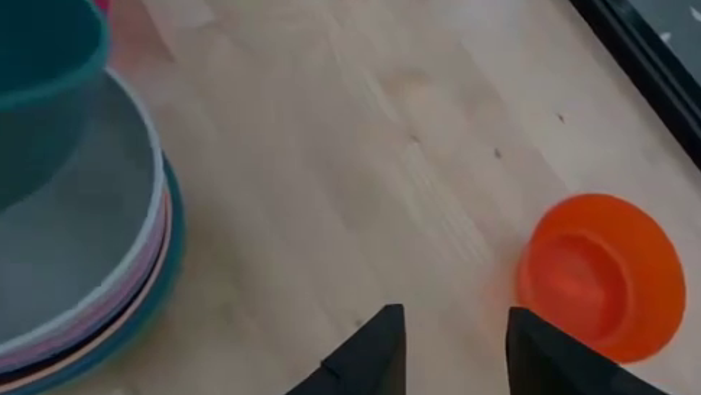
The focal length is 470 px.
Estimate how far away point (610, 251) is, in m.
0.368
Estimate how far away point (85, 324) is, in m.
0.199
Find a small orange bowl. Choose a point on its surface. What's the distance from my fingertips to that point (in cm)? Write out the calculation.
Where the fingertips would meet: pixel (450, 328), depth ≈ 10.9 cm
Small orange bowl: pixel (599, 268), depth ≈ 36.7 cm
Forward = object depth - fingertip depth = 36.7 - 10.9 = 25.8 cm
Right of the fingertips ≈ 14.1 cm
Down from the fingertips ≈ -0.3 cm
Distance = √(forward² + right² + down²) = √(25.8² + 14.1² + (-0.3)²) = 29.4 cm
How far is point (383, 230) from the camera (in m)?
0.345
